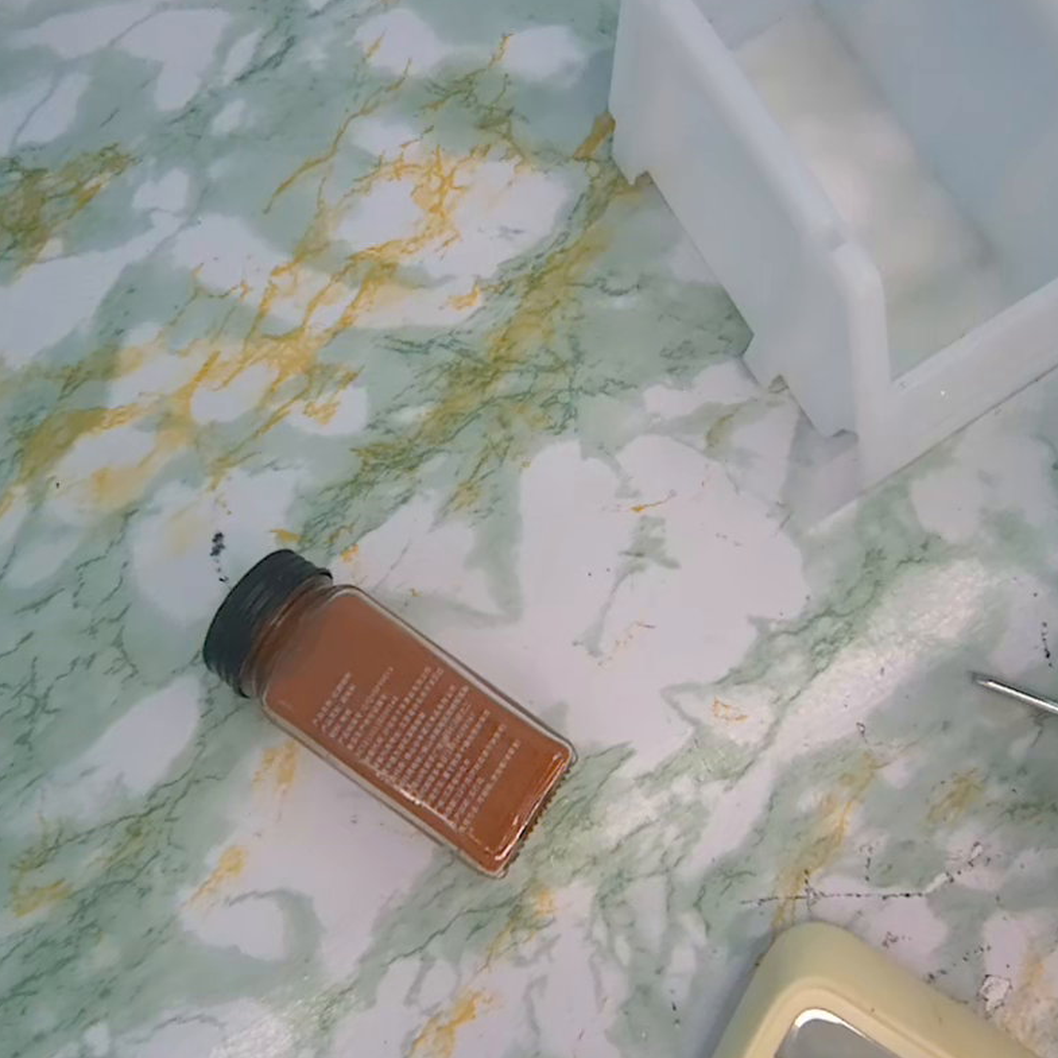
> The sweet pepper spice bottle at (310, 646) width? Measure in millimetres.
41 millimetres
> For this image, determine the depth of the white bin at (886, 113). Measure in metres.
0.356 metres
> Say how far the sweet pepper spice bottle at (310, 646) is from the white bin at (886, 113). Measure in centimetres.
29.2 centimetres
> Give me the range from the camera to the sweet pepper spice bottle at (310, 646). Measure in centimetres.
25.3 centimetres
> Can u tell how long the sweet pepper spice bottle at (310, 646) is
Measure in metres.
0.105 metres
